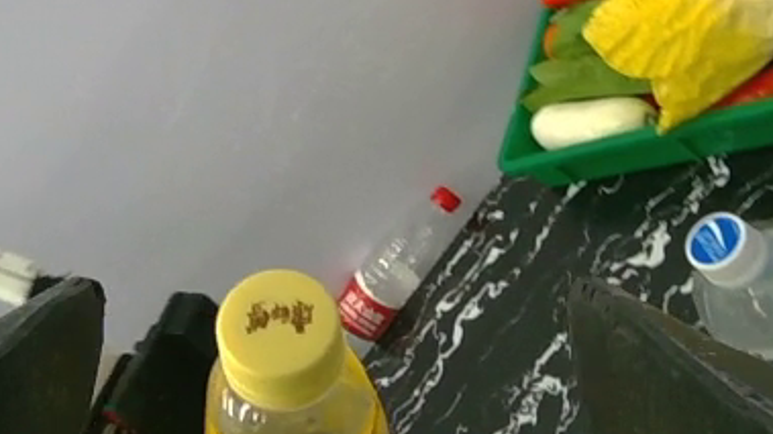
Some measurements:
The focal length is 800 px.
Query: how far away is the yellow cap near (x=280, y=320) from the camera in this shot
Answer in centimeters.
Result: 20
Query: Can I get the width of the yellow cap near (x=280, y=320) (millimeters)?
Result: 30
